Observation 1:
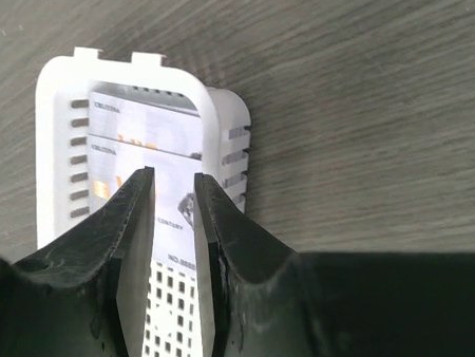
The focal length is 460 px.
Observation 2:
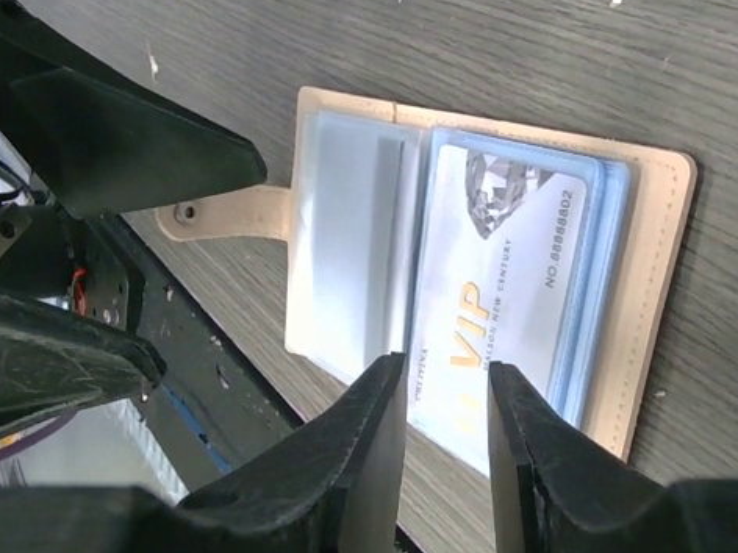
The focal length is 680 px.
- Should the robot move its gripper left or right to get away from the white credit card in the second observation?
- Left
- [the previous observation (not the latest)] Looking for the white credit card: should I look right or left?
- Left
